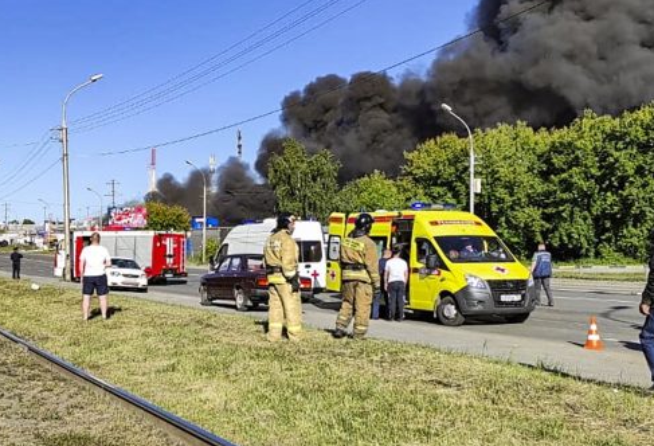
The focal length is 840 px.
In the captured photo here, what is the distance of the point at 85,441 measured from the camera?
6498 mm

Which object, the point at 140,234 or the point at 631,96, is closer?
the point at 140,234

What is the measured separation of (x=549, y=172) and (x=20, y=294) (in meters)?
37.3

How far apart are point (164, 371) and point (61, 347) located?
10.5 feet

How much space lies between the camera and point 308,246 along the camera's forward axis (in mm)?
24196

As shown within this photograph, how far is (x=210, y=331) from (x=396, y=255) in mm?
4988

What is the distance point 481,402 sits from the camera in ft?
24.3

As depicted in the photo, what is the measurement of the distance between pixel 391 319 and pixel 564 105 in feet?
182

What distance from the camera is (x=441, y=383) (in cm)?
842

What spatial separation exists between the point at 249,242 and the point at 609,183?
27.8m

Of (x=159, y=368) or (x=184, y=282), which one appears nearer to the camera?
(x=159, y=368)

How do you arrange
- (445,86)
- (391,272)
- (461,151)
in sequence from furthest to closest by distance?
(445,86) → (461,151) → (391,272)

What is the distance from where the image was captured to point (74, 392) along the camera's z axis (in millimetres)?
8531

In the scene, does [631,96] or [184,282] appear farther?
[631,96]

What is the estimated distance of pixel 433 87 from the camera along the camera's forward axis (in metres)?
74.6

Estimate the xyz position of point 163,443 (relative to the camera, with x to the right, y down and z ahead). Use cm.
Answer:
(-122, 164, 632)

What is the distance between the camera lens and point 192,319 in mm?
15505

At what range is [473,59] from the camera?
71.1 meters

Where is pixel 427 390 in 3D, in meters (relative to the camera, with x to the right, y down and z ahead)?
(0.95, 1.58, 8.03)

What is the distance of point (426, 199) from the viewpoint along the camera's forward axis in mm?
59033

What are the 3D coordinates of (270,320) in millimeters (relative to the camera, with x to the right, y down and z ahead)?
(-791, 1362, 11864)

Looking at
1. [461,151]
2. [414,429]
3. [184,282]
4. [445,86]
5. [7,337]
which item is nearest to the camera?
[414,429]

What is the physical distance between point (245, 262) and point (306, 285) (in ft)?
9.68
